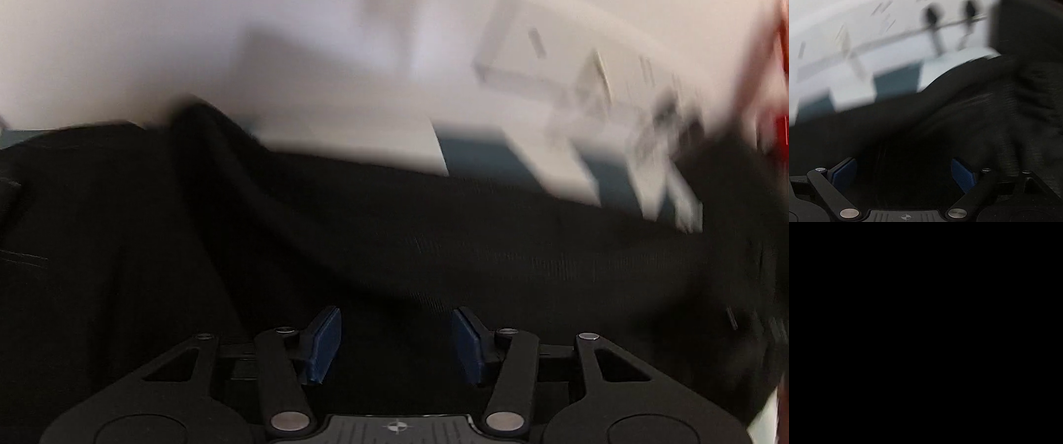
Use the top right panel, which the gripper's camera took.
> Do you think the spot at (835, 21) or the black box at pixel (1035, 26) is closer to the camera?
The black box at pixel (1035, 26)
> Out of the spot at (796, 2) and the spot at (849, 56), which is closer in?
The spot at (796, 2)
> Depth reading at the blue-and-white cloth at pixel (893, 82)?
Roughly 315 mm
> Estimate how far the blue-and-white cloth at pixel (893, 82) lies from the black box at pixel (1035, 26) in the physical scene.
Roughly 266 mm
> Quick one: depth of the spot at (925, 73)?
Roughly 324 mm
